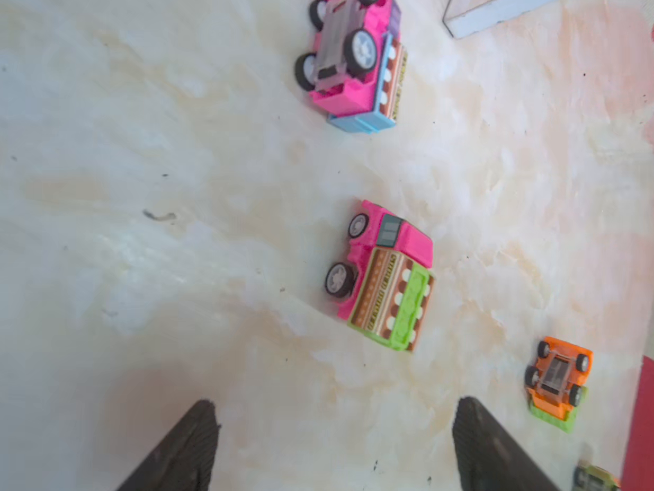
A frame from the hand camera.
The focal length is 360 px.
1. Turn the image a quarter turn anticlockwise: which of the pink-green truck at <390, 278> or the orange truck at <557, 382> is then nearer the left-hand edge?
the pink-green truck
2. If a caption for this image read 'the overturned pink-blue truck at <350, 49> is on the right, the orange truck at <557, 382> is on the left', would the caption contain an error?
yes
3. With only rightward moves allowed in the camera's view, which of the orange truck at <557, 382> or the pink-green truck at <390, 278> should be moved to close the gap between them?
the pink-green truck
